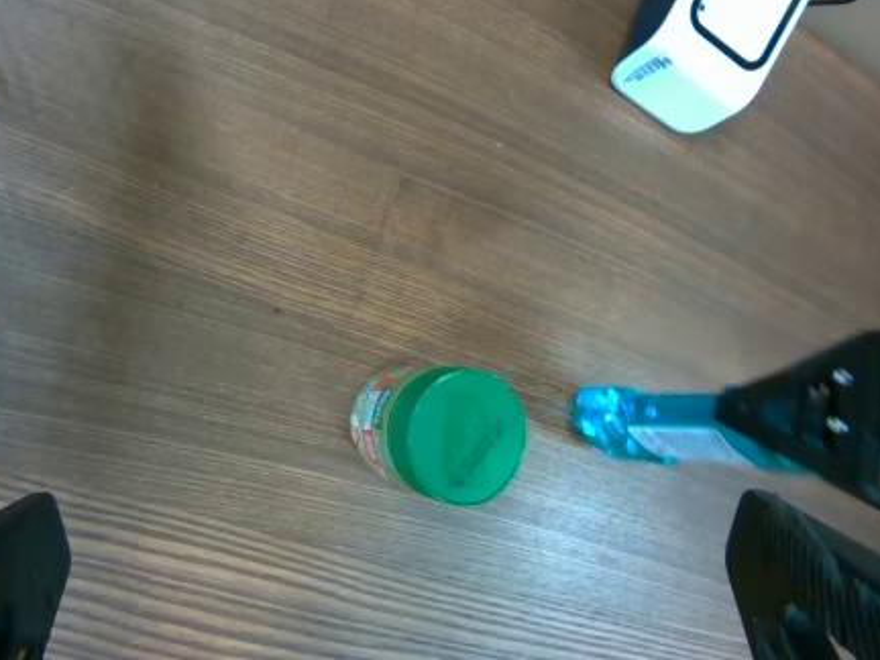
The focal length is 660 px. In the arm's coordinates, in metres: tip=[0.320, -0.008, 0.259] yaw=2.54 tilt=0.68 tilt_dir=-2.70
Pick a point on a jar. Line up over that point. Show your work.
Jar: at (436, 418)
Spot straight below the gripper: (199, 413)
Gap right in the image ≈ 0.099 m
Gap up in the image ≈ 0.002 m
Image right, in the arm's axes = (cos(yaw), sin(yaw)) = (cos(2.54), sin(2.54)) = (-0.824, 0.566)
Image up, in the arm's axes = (-sin(yaw), cos(yaw)) = (-0.566, -0.824)
Move = gap right · image right + gap up · image up = 0.099 · (-0.824, 0.566) + 0.002 · (-0.566, -0.824) = (-0.083, 0.054) m
Target = tip + move = (0.320, -0.008) + (-0.083, 0.054) = (0.237, 0.046) m
Distance to move = √((-0.083)² + 0.054²) = 0.099 m
Lined up before the move (within 0.02 m)? 0.099 ≥ 0.02, so no
